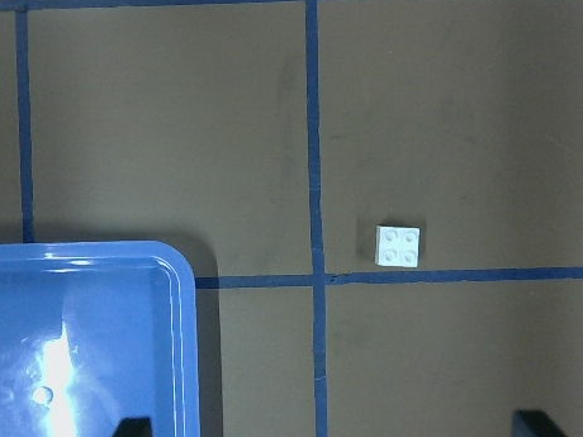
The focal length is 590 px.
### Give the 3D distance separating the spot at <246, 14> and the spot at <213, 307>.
24.6 centimeters

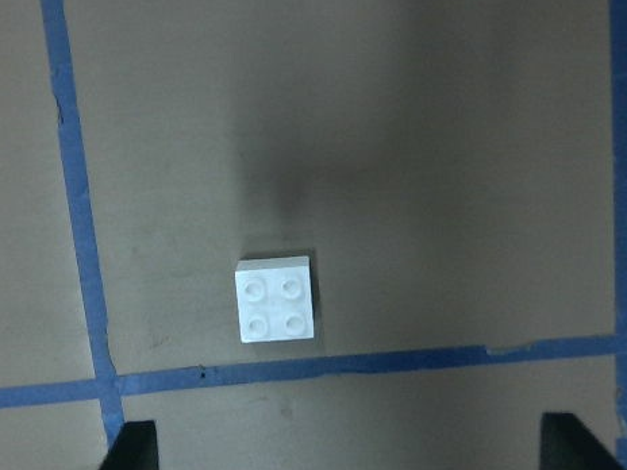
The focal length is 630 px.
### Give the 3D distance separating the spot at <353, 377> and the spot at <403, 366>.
2.4 centimeters

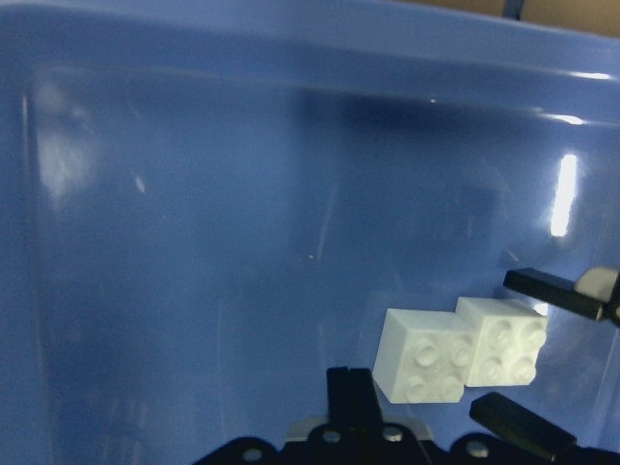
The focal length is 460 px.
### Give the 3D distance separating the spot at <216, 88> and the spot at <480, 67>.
8.4 centimeters

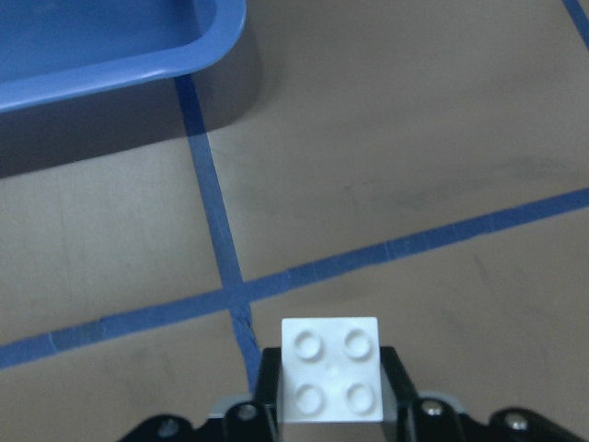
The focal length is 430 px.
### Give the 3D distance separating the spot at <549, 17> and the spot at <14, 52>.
30.8 centimeters

